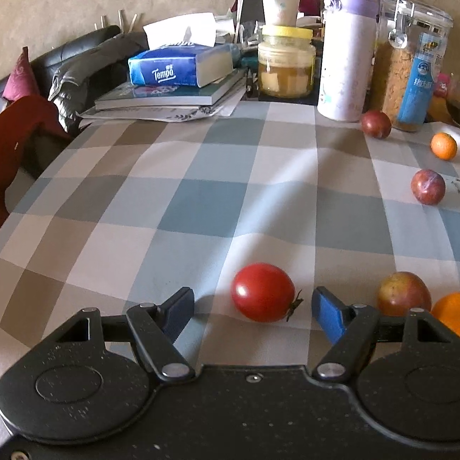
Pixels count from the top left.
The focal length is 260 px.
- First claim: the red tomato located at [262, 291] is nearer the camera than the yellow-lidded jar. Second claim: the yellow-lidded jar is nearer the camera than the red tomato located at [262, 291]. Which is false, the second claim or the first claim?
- the second claim
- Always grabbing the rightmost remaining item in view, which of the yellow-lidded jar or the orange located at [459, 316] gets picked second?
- the yellow-lidded jar
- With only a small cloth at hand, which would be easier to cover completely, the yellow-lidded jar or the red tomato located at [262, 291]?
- the red tomato
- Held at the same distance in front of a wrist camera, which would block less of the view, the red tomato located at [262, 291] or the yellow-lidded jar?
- the red tomato
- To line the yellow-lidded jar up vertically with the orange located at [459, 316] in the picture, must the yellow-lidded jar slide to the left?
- no
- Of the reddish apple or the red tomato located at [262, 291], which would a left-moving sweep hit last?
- the red tomato
